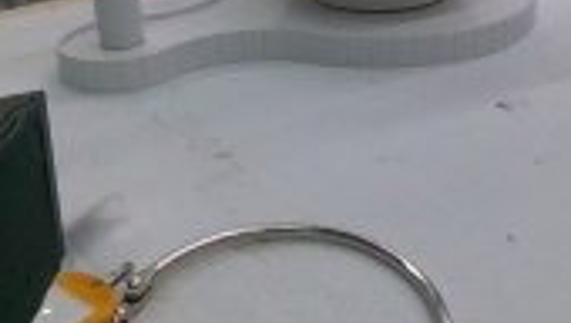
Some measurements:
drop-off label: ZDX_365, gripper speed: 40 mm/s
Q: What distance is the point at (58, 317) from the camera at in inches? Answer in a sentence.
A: The point at (58, 317) sits about 7.1 in away.
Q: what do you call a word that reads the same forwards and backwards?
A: a palindrome
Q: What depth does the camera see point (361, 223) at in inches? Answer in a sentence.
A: It's about 9.0 in away.
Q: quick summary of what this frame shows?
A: A pale surface with a large metal ring joined to a yellow-orange and white piece, a dark block-like shape at the left edge, and a grey curvy-edged base with a post at the back.
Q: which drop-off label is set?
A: ZDX_365
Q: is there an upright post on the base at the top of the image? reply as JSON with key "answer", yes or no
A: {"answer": "yes"}
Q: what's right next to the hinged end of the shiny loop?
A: A yellow-orange and white piece is next to it.
